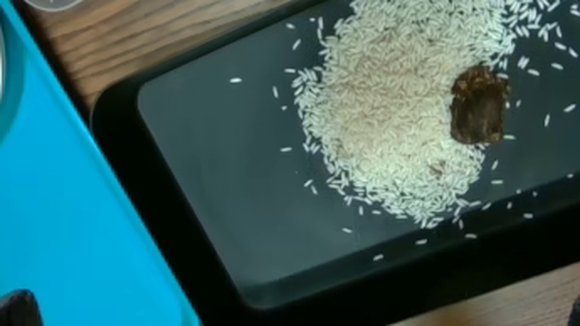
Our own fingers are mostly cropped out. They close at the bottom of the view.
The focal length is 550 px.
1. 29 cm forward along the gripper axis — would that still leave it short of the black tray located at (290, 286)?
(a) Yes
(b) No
(b) No
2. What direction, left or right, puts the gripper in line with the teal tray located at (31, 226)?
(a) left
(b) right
(a) left
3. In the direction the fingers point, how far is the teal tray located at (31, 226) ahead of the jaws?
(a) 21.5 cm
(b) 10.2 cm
(a) 21.5 cm
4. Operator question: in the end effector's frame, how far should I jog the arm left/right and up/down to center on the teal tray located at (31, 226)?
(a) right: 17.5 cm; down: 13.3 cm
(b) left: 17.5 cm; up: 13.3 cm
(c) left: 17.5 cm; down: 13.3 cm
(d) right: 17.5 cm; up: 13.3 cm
(c) left: 17.5 cm; down: 13.3 cm
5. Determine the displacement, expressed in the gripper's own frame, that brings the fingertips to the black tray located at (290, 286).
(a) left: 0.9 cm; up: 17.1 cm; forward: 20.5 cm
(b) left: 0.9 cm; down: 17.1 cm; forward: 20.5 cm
(b) left: 0.9 cm; down: 17.1 cm; forward: 20.5 cm
